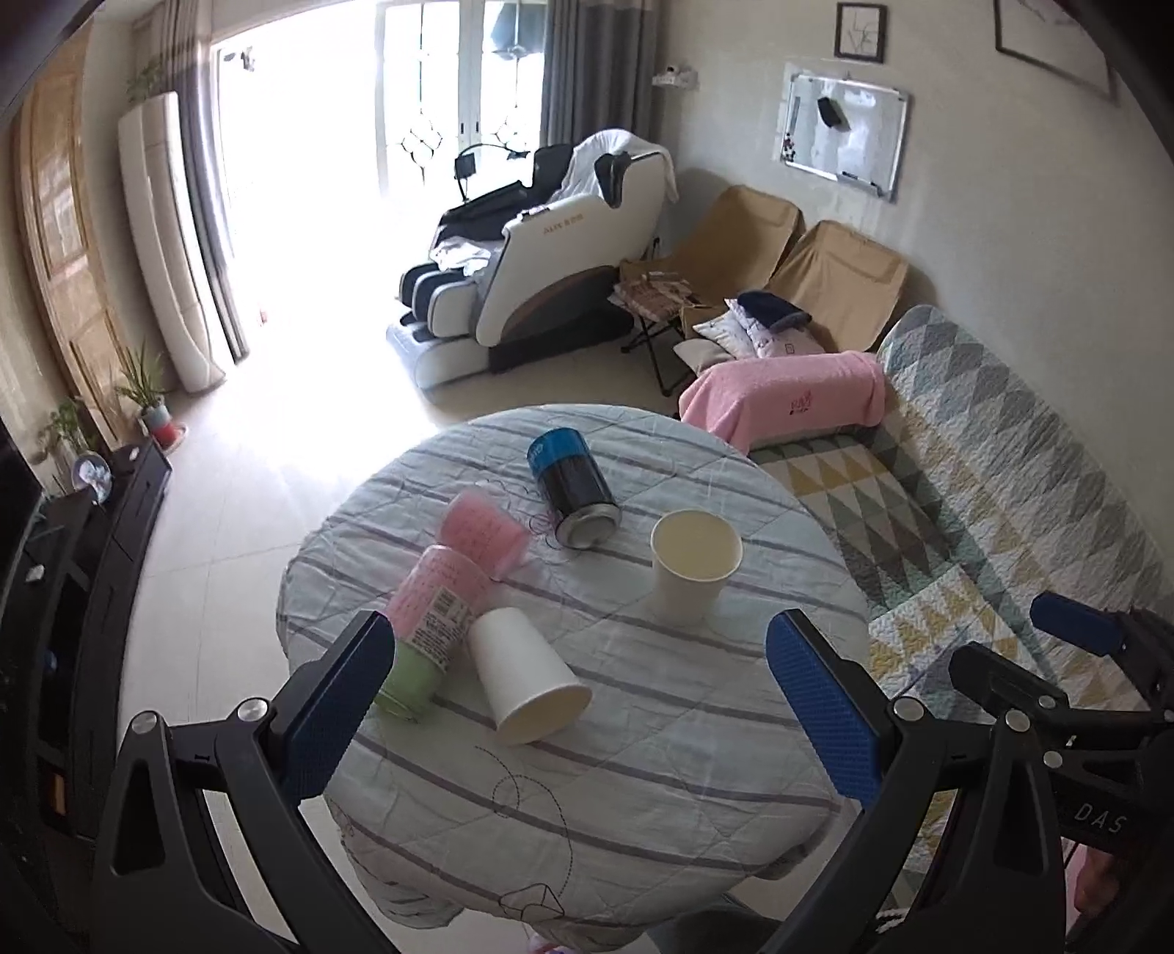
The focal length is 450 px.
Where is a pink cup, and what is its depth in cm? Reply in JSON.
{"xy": [475, 525], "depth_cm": 38.5}
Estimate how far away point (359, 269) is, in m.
2.54
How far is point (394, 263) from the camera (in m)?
2.47
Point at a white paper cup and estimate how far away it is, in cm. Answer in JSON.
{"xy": [536, 697], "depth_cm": 26.6}
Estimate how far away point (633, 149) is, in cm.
167.6
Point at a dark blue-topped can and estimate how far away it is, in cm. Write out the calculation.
Location: (564, 468)
Opposite edges: (543, 434), (598, 543)
Size in pixels = sqrt((598 - 543)**2 + (543 - 434)**2) = 122 px
Real size ~ 12.4 cm
Depth = focal length * real size / size in pixels = 450 * 12.4 / 122 = 45.7 cm
